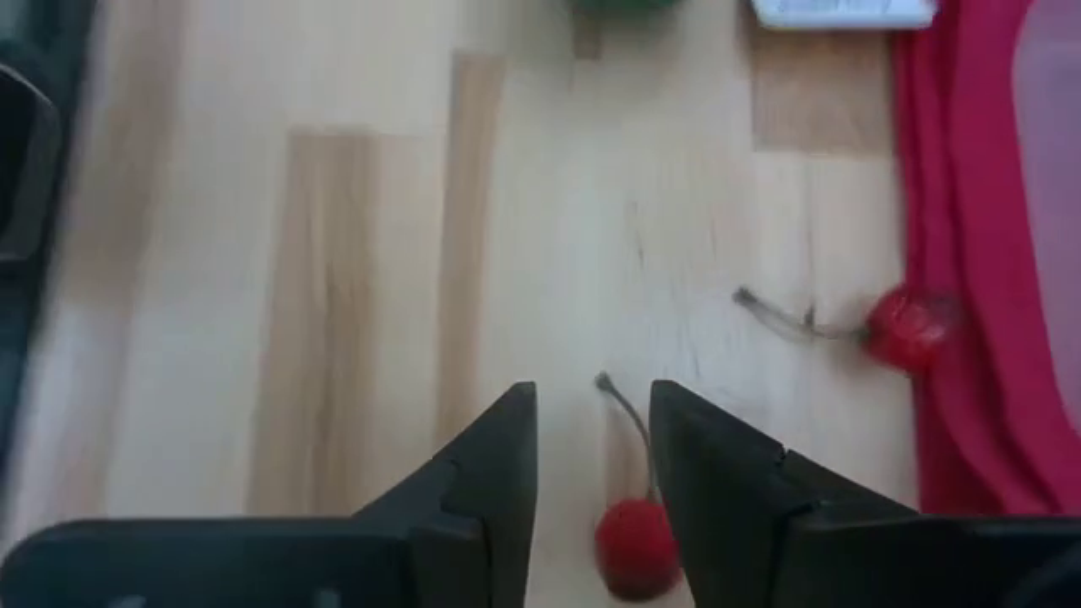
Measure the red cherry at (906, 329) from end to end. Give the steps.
Physical span ~ 1.9 cm
Opposite edges: (894, 365), (920, 292)
Apparent span = sqrt((920 - 894)**2 + (365 - 292)**2) = 77 px
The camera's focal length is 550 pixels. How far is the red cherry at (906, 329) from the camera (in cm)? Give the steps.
Depth = focal length * physical span / apparent span = 550 * 1.9 / 77 = 13.6 cm
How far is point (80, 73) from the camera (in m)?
0.15
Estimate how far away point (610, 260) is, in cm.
14.7
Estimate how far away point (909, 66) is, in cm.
15.9
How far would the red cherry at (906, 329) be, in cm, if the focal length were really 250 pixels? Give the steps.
Depth = focal length * physical span / apparent span = 250 * 1.9 / 77 = 6.2 cm
